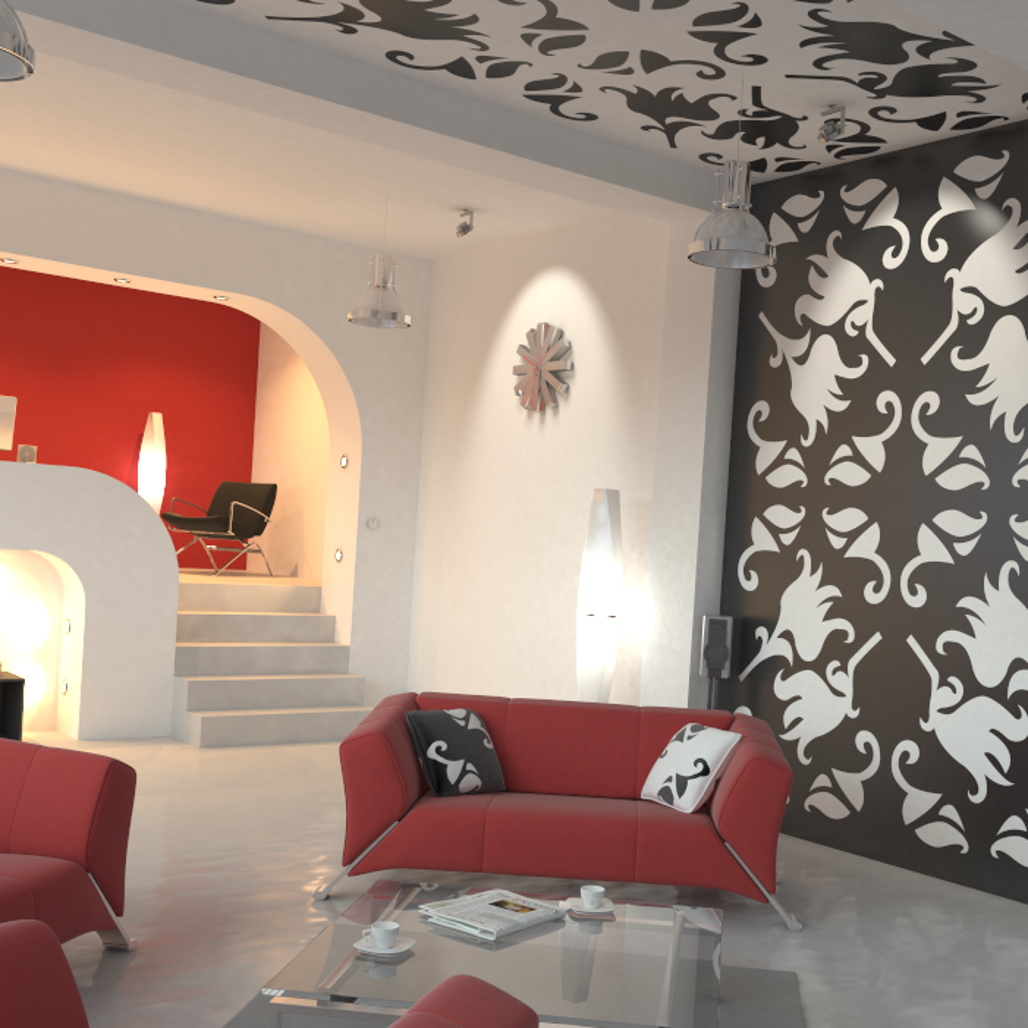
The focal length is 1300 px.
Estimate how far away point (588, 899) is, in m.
4.146
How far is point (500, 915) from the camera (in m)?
4.002
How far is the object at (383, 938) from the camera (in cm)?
365.9
